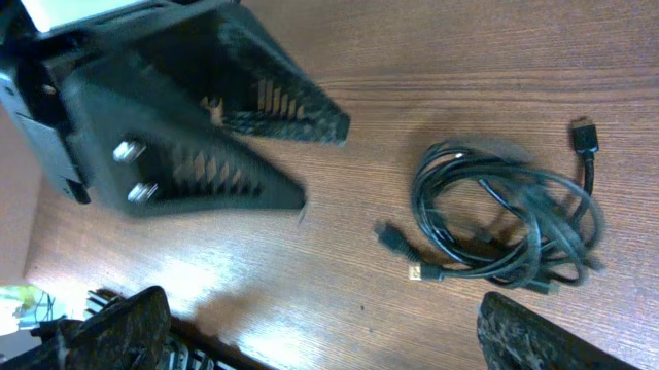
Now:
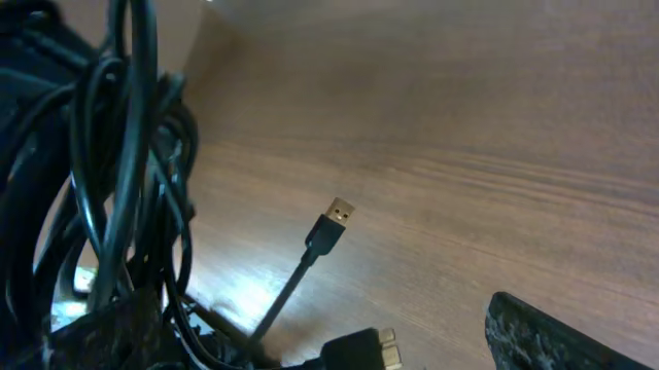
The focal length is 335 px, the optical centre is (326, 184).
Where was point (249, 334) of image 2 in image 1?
[182, 316]
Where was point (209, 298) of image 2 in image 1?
[133, 288]
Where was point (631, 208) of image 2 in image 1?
[535, 97]
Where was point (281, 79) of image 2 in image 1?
hidden
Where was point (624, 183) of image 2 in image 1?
[526, 74]
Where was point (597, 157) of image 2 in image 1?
[500, 54]
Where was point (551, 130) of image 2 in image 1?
[454, 34]
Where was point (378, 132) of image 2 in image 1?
hidden
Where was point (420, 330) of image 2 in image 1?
[353, 268]
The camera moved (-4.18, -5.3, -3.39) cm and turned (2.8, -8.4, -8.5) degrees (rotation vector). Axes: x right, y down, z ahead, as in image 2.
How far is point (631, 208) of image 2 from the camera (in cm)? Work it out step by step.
Match in image 1: (535, 97)
Lens distortion: small
Without the rotation = (535, 97) rotated by (-2.8, 8.4, 8.5) degrees = (619, 144)
Parallax in y = 144 − 208 = -64 px
Pixels from centre = 144 − 184 = -40 px
Depth = (focal length × move down − pixels from centre × move ahead) / parallax = (335 × (-5.3) − (-40) × (-3.39)) / (-64) = (-1775.5 − 135.6) / (-64) = -1911.1 / (-64) = 29.9 cm
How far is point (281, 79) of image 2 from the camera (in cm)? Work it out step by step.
Match in image 1: hidden, so can't triangulate
Estimated depth ≈ 66.4 cm
